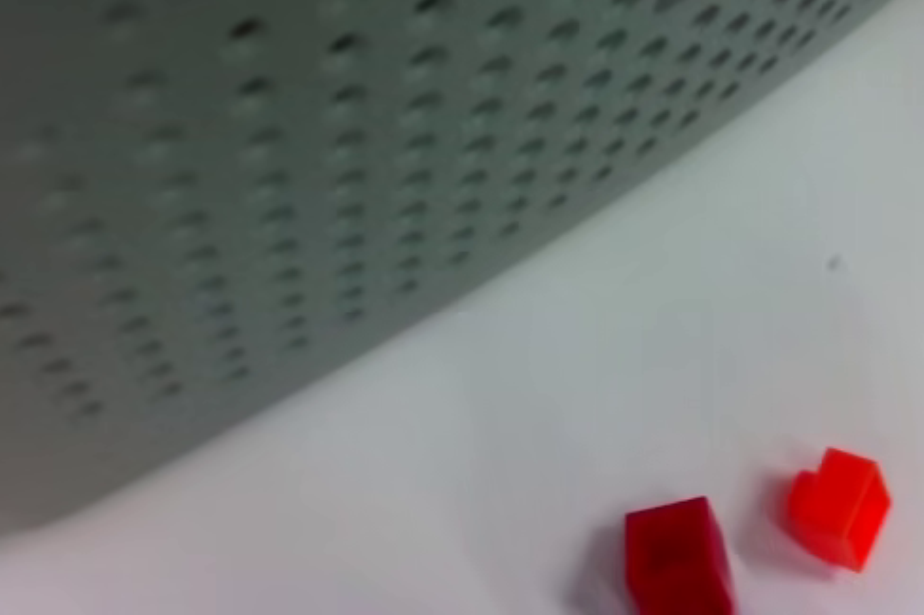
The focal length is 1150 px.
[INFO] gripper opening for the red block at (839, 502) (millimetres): 17
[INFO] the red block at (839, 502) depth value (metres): 0.21
